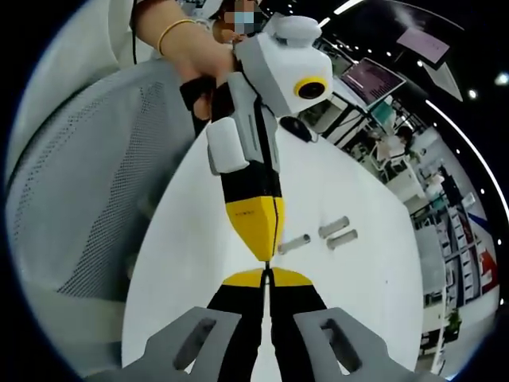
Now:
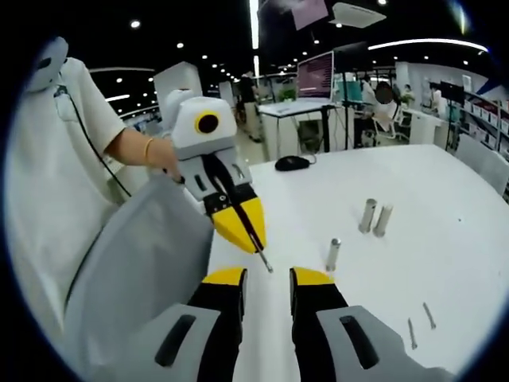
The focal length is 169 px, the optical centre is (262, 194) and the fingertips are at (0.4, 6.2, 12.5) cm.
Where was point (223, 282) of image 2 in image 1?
[243, 284]
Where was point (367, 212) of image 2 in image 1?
[335, 225]
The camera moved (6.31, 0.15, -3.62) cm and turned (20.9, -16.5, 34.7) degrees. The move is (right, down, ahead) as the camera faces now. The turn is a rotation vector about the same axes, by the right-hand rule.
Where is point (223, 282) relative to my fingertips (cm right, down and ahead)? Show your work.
Same point in image 1: (243, 284)
Lens distortion: noticeable, but triangulation still works here
Corrected for the turn = (243, 284) rotated by (-20.9, 16.5, -34.7) degrees = (394, 369)
Shift in x = 394 − 223 = 171 px
Pixels from centre = 394 − 262 = 132 px
Depth = (focal length × move right − pixels from centre × move ahead) ÷ shift = (169 × 6.31 − 132 × (-3.62)) ÷ 171 = (1066.39 − (-477.84)) ÷ 171 = 1544.23 ÷ 171 = 9.0 cm
Right of the camera ≈ -2.4 cm
Down from the camera ≈ 5.3 cm
From the fingertips = (right, down, depth) − fingertips = (-2.4, 5.3, 9.0) − (0.4, 6.2, 12.5) = (-2.8, -0.9, -3.5) cm
Between the fingers? maybe
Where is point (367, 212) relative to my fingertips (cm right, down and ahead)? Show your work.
Same point in image 1: (335, 225)
Lens distortion: too large to triangulate
Depth by eye ≈ 24.7 cm
Right of the camera ≈ 17.9 cm
Down from the camera ≈ 3.2 cm
From the fingertips = (right, down, depth) − fingertips = (17.9, 3.2, 24.7) − (0.4, 6.2, 12.5) = (17.5, -3.0, 12.2) cm
Between the fingers? no
